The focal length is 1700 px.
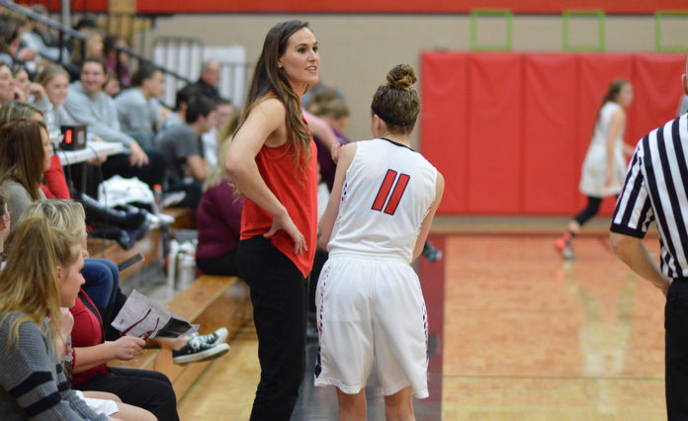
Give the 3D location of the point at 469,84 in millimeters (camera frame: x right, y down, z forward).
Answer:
(1464, -1475, 19906)

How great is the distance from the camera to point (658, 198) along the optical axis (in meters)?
4.09

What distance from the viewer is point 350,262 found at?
485 cm

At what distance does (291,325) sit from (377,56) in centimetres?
1613

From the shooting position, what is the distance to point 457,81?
19.9m

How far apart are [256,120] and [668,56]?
51.1 ft

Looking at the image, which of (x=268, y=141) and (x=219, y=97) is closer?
(x=268, y=141)

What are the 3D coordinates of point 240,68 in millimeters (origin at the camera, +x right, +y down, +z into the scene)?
(-1284, -1763, 21141)

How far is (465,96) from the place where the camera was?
65.5ft

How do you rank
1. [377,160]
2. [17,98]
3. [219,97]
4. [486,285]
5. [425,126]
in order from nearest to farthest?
[377,160], [17,98], [486,285], [219,97], [425,126]

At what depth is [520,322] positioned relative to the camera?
34.3ft

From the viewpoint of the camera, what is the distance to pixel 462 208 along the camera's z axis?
66.0 ft

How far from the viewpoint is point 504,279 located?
13.3m

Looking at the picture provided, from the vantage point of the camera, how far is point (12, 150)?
19.8 feet

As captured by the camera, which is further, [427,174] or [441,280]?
[441,280]

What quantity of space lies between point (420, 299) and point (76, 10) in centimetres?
1726

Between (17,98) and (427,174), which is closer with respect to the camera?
(427,174)

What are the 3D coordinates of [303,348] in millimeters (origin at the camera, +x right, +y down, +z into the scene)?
(-119, 410, 5062)

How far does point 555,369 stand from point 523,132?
38.4 ft

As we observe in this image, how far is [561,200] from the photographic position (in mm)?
20016

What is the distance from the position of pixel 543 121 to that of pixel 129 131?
7202 millimetres

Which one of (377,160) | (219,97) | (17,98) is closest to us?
(377,160)

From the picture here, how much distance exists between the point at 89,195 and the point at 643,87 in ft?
34.7
